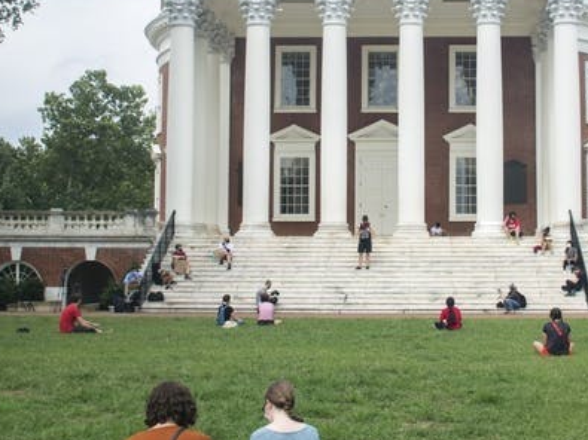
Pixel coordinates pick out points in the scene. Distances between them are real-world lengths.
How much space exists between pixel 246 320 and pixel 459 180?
817 inches

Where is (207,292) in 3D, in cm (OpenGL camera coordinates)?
(-262, -219, -4043)

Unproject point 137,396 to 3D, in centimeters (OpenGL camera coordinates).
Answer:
(-195, -220, -1675)

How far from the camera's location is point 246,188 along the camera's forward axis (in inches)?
1811

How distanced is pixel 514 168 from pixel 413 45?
8890 millimetres

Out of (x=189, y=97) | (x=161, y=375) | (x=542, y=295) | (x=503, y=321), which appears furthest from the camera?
(x=189, y=97)

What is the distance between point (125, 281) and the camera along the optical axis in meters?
41.4

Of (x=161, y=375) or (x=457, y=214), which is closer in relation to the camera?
(x=161, y=375)

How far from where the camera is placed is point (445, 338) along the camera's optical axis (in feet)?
86.4

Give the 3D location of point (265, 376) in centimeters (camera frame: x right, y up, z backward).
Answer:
(-38, -220, -1855)

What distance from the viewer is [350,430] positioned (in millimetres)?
13855

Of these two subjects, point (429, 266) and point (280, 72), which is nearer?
point (429, 266)

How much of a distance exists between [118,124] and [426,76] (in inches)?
1239

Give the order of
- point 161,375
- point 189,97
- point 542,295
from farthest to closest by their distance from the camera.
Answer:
point 189,97 → point 542,295 → point 161,375

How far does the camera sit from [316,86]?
5315cm

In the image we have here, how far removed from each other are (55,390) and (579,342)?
11337 mm

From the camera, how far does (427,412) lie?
49.3ft

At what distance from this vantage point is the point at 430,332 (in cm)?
2834

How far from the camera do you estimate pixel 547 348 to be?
2182 cm

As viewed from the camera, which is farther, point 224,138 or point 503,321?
point 224,138

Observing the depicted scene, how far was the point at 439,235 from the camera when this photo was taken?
4652 centimetres

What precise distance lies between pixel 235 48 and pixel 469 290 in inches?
732

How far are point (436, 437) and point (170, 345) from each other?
468 inches
